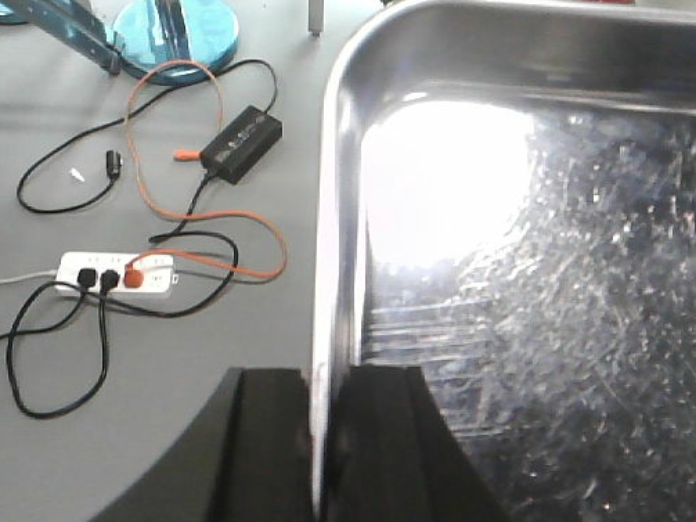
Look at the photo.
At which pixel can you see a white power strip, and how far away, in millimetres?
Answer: (161, 279), 1273 mm
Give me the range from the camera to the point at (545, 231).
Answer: 208 mm from the camera.
